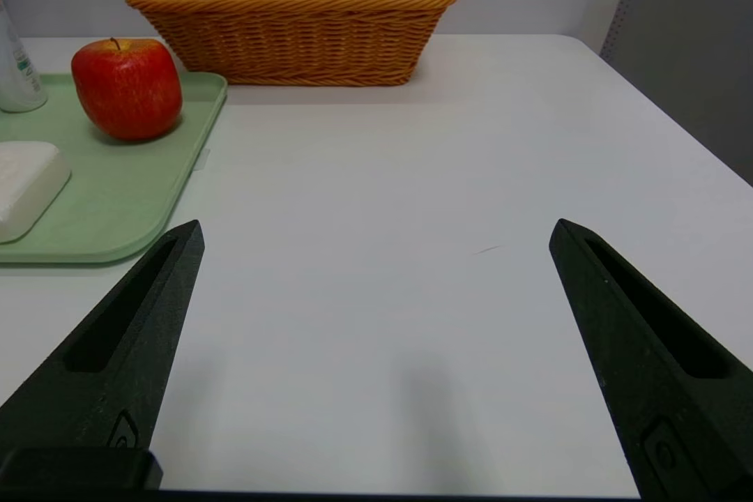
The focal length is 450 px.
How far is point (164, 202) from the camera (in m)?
0.307
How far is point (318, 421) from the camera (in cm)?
19.1
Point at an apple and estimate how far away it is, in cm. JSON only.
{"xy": [126, 81], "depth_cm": 32.6}
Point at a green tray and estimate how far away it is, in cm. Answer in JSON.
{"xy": [104, 218], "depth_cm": 29.4}
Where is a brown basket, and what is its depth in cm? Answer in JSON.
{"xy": [278, 42], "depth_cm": 41.2}
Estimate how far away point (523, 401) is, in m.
0.197
